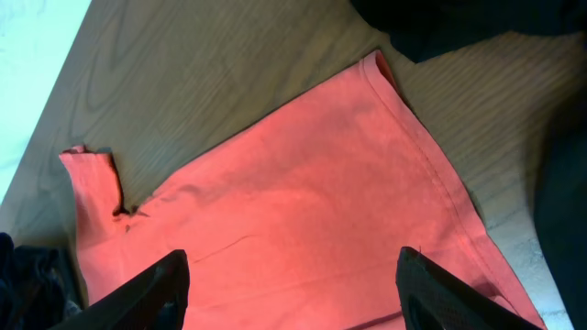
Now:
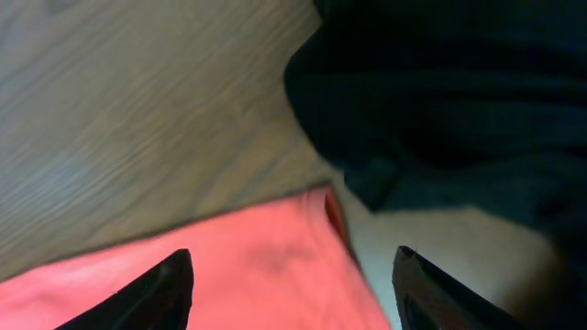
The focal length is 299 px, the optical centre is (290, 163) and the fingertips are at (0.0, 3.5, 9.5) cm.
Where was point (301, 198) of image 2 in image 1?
[357, 66]
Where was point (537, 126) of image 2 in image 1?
out of view
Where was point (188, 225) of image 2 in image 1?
[273, 112]
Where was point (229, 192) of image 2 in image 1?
[302, 79]
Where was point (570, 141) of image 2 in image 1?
out of view
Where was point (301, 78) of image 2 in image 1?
out of view
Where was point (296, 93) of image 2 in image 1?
out of view
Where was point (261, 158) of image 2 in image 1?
[323, 45]
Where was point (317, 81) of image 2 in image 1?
out of view
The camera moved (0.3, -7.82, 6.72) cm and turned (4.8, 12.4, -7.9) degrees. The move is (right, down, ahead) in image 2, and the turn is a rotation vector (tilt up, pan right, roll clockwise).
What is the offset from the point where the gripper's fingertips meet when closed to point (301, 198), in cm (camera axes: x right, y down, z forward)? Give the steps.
Same point in image 1: (357, 66)
Lens distortion: small
With the camera's turn undone = (357, 66) rotated by (-4.8, -12.4, 7.9) degrees = (301, 101)
Parallax in y = 101 − 198 = -97 px
Pixels from centre = 101 − 163 = -62 px
Depth = (focal length × move down − pixels from centre × move ahead) ÷ parallax = (299 × (-7.82) − (-62) × 6.72) ÷ (-97) = (-2338.18 − (-416.64)) ÷ (-97) = -1921.54 ÷ (-97) = 19.8 cm
Right of the camera = (x − centre x) × depth ÷ focal length = (301 − 290) × 19.8 ÷ 299 = 0.7 cm
Down from the camera = (y − centre y) × depth ÷ focal length = (198 − 163) × 19.8 ÷ 299 = 2.3 cm
Offset = (right, down, depth) − fingertips = (0.7, 2.3, 19.8) − (0.0, 3.5, 9.5) = (0.7, -1.2, 10.3) cm
Between the fingers? no
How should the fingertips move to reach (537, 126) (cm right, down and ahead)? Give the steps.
Same point in image 1: out of view, so can't triangulate
Estimated depth ≈ 15.2 cm
Right of the camera = (x − centre x) × depth ÷ focal length = (537 − 290) × 15.2 ÷ 299 = 12.6 cm
Down from the camera = (y − centre y) × depth ÷ focal length = (126 − 163) × 15.2 ÷ 299 = -1.9 cm
Offset = (right, down, depth) − fingertips = (12.6, -1.9, 15.2) − (0.0, 3.5, 9.5) = (12.6, -5.4, 5.7) cm
Between the fingers? no
